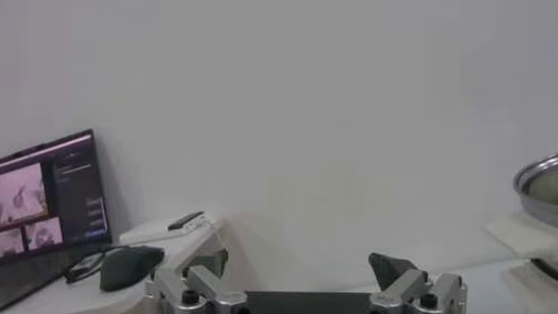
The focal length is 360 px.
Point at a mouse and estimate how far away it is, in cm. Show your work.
Position in the image: (128, 263)
Edges: (100, 276), (163, 255)
Span in the image = sqrt((163 - 100)**2 + (276 - 255)**2) = 66 px
Real span ~ 8.7 cm
Distance from the camera = focal length * real span / span in the image = 360 * 8.7 / 66 = 47.5 cm
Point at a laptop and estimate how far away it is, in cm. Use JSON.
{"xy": [37, 187], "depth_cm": 80.1}
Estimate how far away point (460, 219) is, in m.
0.651
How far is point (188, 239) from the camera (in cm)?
62.2
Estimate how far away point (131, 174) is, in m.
0.777
